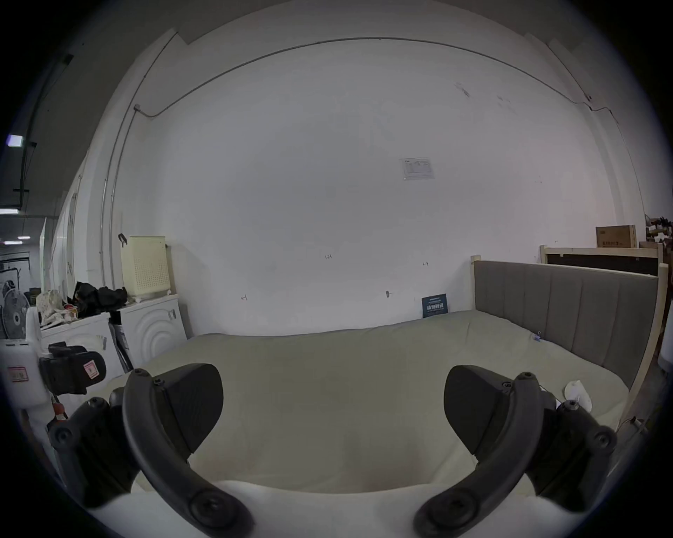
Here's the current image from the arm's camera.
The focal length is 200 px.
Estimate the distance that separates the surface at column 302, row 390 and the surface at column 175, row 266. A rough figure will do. 1.52 m
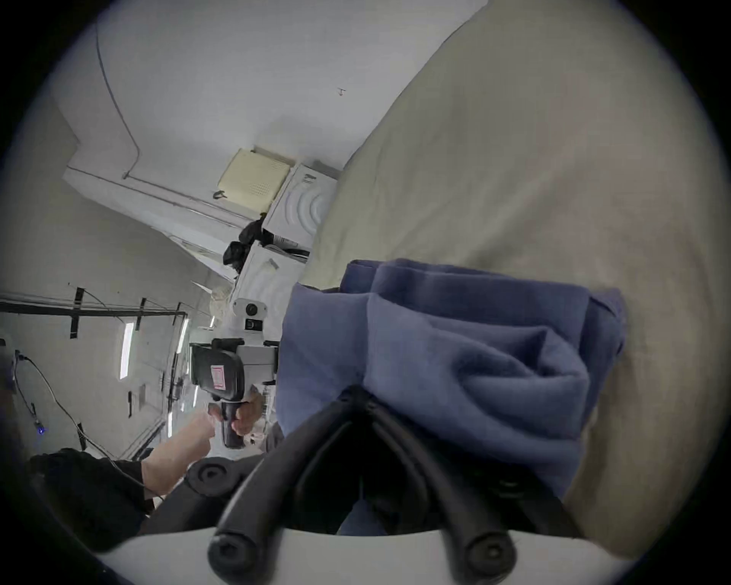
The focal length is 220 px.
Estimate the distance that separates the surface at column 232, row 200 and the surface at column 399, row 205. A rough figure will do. 1.69 m
